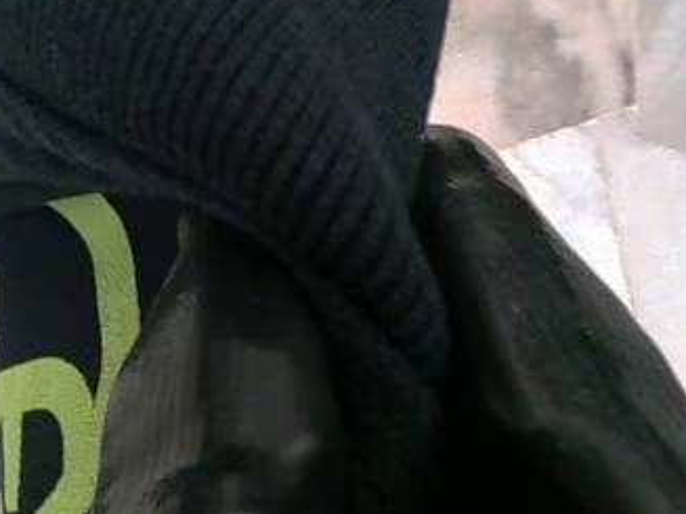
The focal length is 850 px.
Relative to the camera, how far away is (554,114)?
3.015ft

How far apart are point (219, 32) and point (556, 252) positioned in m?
0.031

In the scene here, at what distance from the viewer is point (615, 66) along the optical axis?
0.952m

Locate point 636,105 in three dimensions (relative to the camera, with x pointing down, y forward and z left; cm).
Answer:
(-16.4, 94.5, -31.3)

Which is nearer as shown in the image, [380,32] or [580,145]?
[380,32]

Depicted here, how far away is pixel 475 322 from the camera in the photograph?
62 millimetres

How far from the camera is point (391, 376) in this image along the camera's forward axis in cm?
6.1

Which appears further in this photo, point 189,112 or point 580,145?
point 580,145

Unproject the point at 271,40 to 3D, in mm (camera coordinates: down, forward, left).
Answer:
(-16, 61, 5)

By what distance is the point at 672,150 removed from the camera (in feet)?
3.089

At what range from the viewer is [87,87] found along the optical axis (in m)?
0.065

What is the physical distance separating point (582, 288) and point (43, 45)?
0.047 m

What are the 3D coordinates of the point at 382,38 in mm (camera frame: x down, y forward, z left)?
(-18, 71, -3)

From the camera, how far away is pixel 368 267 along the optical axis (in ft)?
0.199

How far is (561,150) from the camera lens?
0.910 metres

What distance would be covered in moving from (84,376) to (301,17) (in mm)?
67

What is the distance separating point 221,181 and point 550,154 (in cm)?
88.0

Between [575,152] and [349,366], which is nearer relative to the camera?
[349,366]

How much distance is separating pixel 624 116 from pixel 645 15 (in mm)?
131

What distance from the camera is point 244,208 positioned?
0.061m
